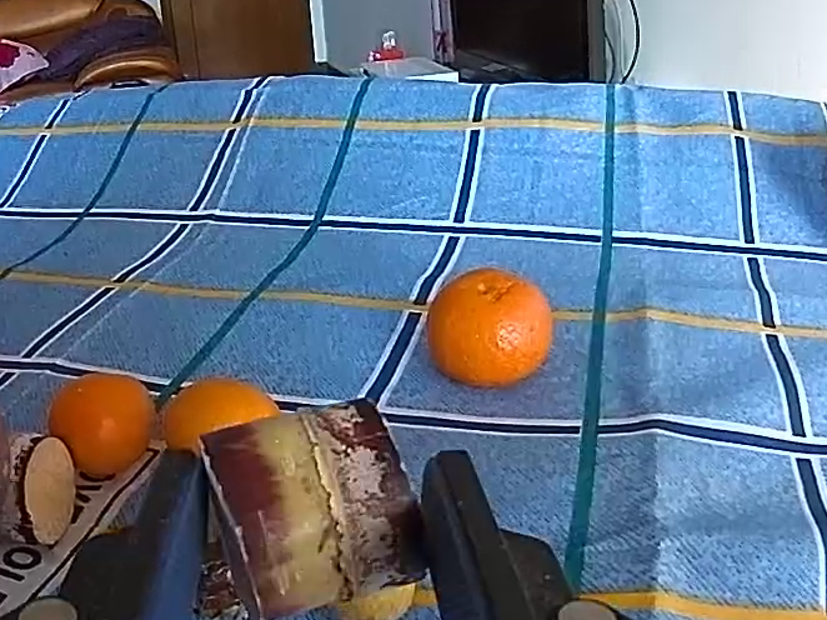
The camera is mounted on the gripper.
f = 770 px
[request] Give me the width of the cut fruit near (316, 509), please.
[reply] 2.9 cm.
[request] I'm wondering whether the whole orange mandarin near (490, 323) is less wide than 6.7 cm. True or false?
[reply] True.
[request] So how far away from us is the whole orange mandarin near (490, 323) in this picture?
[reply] 26.6 cm.
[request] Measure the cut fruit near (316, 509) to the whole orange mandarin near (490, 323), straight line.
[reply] 17.1 cm.
